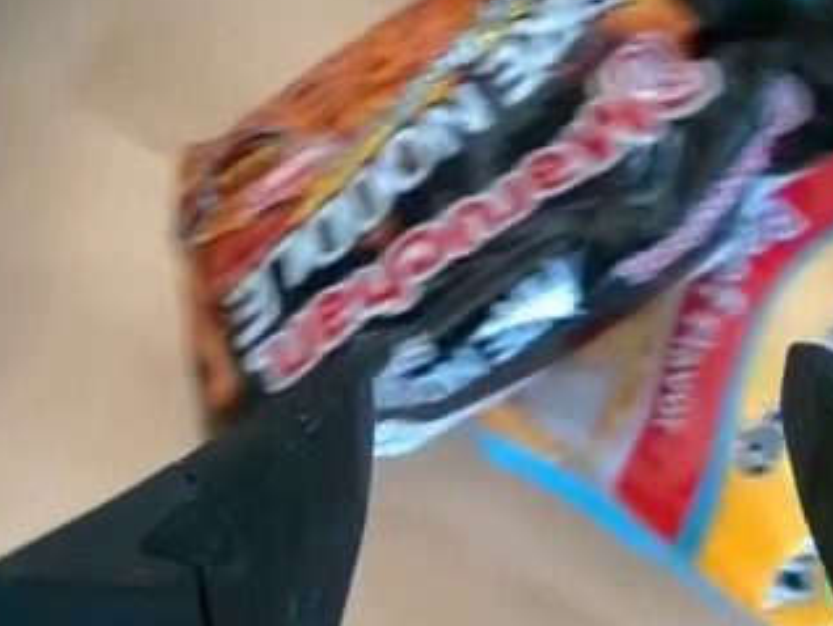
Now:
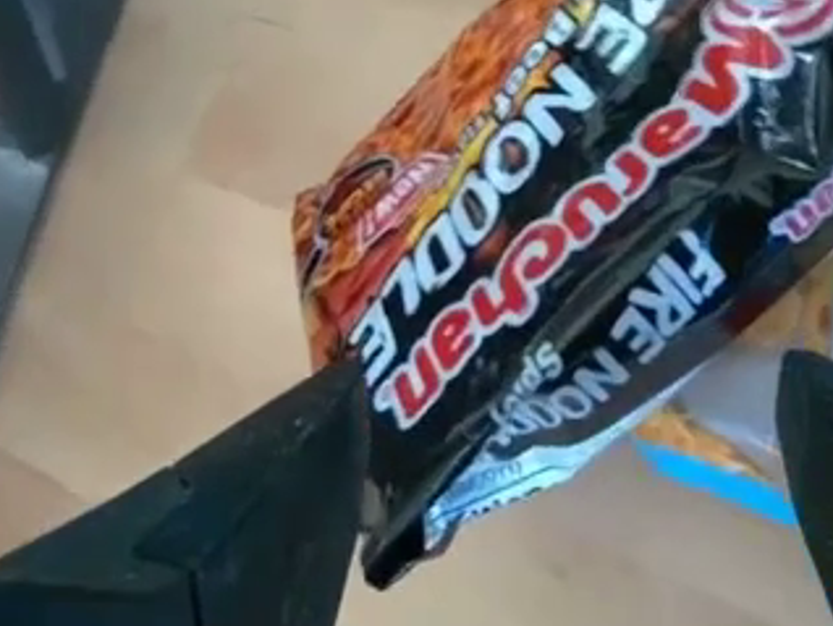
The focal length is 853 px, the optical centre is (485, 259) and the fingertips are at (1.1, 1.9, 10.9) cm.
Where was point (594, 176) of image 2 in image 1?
[481, 194]
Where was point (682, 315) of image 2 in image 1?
[536, 328]
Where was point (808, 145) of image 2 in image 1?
[661, 206]
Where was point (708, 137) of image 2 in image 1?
[583, 182]
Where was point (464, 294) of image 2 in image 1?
[348, 277]
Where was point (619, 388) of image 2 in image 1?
[472, 382]
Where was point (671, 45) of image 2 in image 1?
[561, 93]
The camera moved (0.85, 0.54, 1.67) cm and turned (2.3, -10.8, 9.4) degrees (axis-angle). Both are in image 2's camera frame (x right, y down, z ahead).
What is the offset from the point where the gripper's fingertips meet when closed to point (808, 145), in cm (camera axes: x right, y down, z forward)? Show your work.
Match in image 1: (661, 206)
Lens distortion: small
Without the rotation = (661, 206) rotated by (-2.3, 10.8, -9.4) degrees = (827, 195)
Parallax in y = 195 - 145 = 50 px
Pixels from centre = 195 - 259 = -64 px
Depth = (focal length * move down - pixels from centre * move ahead) / parallax = (853 * 0.54 - (-64) * 1.67) / 50 = (460.62 - (-106.88)) / 50 = 567.5 / 50 = 11.3 cm
Right of the camera = (x - centre x) * depth / focal length = (808 - 485) * 11.3 / 853 = 4.3 cm
Down from the camera = (y - centre y) * depth / focal length = (145 - 259) * 11.3 / 853 = -1.5 cm
Offset = (right, down, depth) - fingertips = (4.3, -1.5, 11.3) - (1.1, 1.9, 10.9) = (3.2, -3.4, 0.4) cm
Between the fingers? no
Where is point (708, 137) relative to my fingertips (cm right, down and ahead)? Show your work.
Match in image 1: (583, 182)
Lens distortion: small
Without the rotation = (583, 182) rotated by (-2.3, 10.8, -9.4) degrees = (738, 185)
Parallax in y = 185 - 137 = 48 px
Pixels from centre = 185 - 259 = -74 px
Depth = (focal length * move down - pixels from centre * move ahead) / parallax = (853 * 0.54 - (-74) * 1.67) / 48 = (460.62 - (-123.58)) / 48 = 584.2 / 48 = 12.2 cm
Right of the camera = (x - centre x) * depth / focal length = (708 - 485) * 12.2 / 853 = 3.2 cm
Down from the camera = (y - centre y) * depth / focal length = (137 - 259) * 12.2 / 853 = -1.7 cm
Offset = (right, down, depth) - fingertips = (3.2, -1.7, 12.2) - (1.1, 1.9, 10.9) = (2.1, -3.6, 1.3) cm
Between the fingers? no
